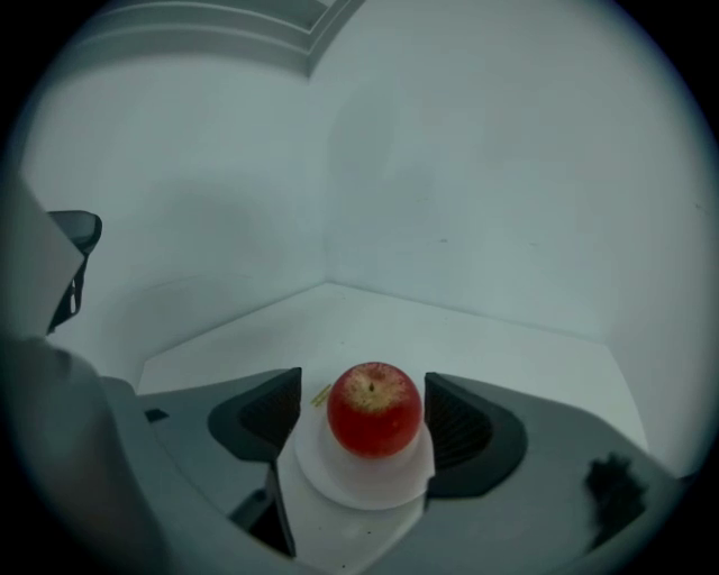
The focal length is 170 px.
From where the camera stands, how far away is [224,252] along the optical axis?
374mm

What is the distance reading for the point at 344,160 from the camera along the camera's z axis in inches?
16.32

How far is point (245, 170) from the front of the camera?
36.4 centimetres

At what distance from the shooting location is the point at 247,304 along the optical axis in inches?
17.35

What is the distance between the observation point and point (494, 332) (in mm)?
254

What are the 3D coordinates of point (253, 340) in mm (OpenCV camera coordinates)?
(-216, 110, 300)

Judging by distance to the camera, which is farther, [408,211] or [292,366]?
[408,211]

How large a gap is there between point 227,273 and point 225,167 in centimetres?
28.8

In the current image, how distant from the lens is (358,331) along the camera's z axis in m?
0.31

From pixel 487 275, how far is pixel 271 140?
2.222 feet

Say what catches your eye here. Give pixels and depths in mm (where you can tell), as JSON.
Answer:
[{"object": "plate", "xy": [356, 481]}, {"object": "apple", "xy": [375, 409]}, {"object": "tiny yellowish scrap", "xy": [321, 394], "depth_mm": 182}]

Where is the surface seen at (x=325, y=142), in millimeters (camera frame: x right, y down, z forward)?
(-111, -456, 435)

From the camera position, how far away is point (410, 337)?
0.28 m

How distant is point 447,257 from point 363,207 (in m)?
0.25

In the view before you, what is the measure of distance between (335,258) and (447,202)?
0.38 meters

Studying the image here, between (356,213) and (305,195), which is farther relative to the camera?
(305,195)

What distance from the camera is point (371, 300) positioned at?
43.1 centimetres

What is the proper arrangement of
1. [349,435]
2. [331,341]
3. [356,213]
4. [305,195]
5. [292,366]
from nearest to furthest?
[349,435] < [292,366] < [331,341] < [356,213] < [305,195]
